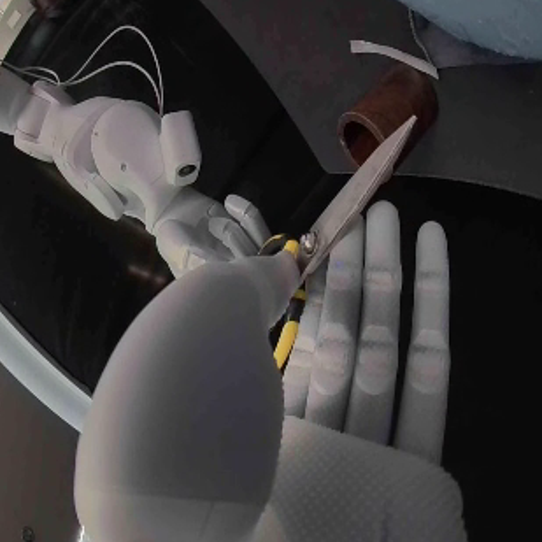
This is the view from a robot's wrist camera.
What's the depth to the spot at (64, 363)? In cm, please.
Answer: About 104.3 centimeters.
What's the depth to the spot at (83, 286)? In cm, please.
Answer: About 97.1 centimeters.
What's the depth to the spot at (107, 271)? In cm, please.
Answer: About 99.4 centimeters.
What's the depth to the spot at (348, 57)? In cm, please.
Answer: About 31.8 centimeters.
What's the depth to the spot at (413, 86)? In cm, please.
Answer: About 23.0 centimeters.
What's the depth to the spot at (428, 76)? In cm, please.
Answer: About 22.2 centimeters.
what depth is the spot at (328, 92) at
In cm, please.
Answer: About 42.3 centimeters.
